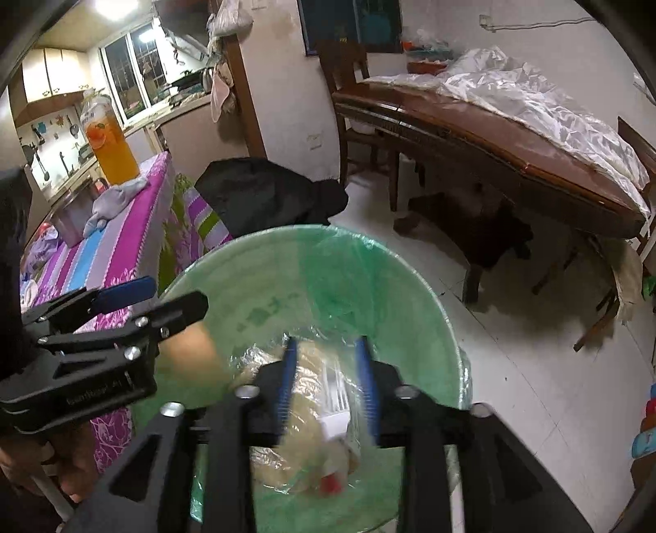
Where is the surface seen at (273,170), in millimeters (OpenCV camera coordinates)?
(-317, -634, 1342)

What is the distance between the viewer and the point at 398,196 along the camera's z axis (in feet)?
4.703

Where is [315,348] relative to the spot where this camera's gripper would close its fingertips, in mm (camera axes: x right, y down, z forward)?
(-16, 39, 141)

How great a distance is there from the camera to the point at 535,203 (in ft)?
0.876

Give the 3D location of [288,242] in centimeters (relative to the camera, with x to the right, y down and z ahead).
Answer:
(-3.6, -3.5, 22.5)

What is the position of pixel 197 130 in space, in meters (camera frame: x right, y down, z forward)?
(-0.819, -0.942, 1.220)

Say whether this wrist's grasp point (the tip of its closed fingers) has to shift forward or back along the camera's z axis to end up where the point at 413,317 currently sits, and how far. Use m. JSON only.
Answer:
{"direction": "forward", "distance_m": 0.059}

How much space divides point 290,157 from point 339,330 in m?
1.420

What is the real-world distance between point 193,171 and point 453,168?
1.610 m

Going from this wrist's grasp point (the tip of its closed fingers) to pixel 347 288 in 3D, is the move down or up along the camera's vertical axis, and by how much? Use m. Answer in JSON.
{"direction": "up", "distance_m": 0.028}

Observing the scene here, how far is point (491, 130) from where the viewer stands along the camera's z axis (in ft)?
1.074

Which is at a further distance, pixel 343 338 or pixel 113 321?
pixel 343 338

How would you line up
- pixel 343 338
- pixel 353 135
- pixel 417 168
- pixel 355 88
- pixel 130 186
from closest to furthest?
1. pixel 343 338
2. pixel 130 186
3. pixel 355 88
4. pixel 353 135
5. pixel 417 168

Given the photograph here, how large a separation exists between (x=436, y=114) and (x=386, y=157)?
1359mm

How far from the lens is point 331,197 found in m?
1.449

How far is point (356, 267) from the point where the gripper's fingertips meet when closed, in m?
0.104

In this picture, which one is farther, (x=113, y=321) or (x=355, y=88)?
(x=355, y=88)

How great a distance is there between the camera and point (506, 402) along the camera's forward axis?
0.648 meters

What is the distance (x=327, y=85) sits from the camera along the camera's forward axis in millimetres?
1161

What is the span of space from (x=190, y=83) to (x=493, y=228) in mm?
2334

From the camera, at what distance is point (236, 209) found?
1164 mm

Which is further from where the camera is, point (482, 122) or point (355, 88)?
point (355, 88)

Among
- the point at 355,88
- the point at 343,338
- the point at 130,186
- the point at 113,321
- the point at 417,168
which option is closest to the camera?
the point at 113,321

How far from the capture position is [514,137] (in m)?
0.314

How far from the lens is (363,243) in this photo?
19.9cm

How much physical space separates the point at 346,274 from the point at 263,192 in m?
1.155

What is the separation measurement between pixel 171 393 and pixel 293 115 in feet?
4.898
